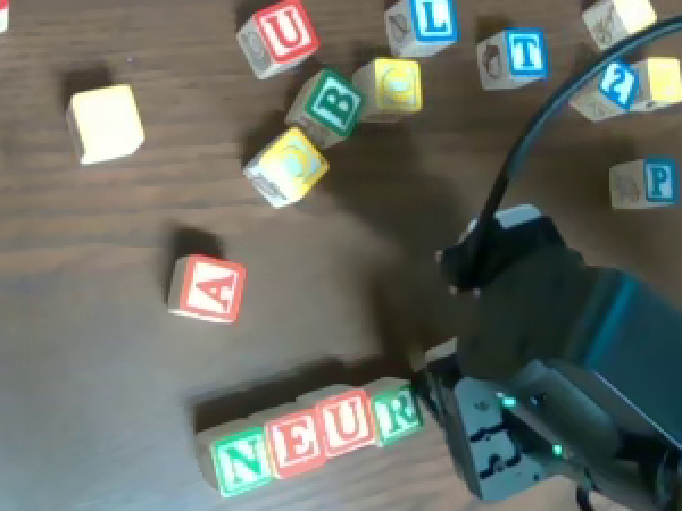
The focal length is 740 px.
[request] To get the red-lettered cube seen at <205, 296> onto the yellow cube seen at <285, 166>, is the required image direction down or up? Answer in JSON.
[reply] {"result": "up"}
[request] Is the 0.02 m finger gap wide enough to fit the red-lettered cube seen at <205, 296>? Answer in JSON.
[reply] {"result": false}
[request] Does the yellow cube seen at <285, 166> have a width smaller than 0.057 m? Answer in JSON.
[reply] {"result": true}
